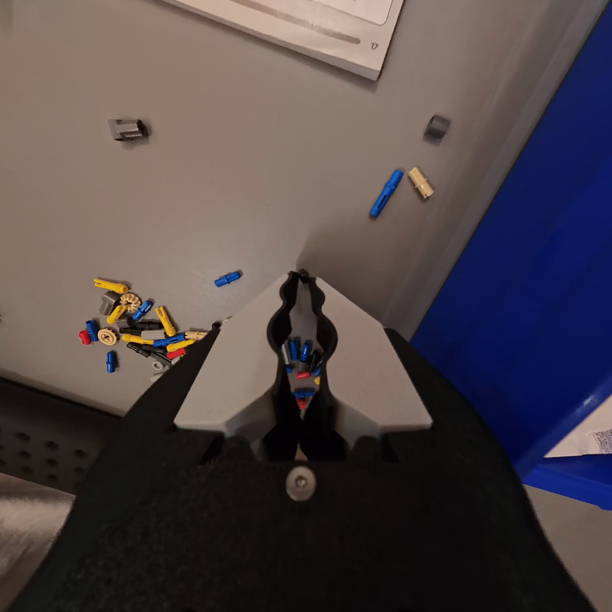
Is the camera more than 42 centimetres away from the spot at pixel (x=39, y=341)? No
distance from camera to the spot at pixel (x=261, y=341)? 9.0 centimetres or so.
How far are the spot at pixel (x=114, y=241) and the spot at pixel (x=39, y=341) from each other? It comes to 10.8 centimetres.
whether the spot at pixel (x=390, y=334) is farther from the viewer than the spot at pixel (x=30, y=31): No
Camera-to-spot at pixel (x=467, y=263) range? 13.7 centimetres or so.
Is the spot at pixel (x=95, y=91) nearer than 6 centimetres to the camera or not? No
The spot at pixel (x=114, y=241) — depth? It's 15.5 centimetres away.
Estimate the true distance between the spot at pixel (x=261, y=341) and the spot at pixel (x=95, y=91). About 15.1 centimetres.
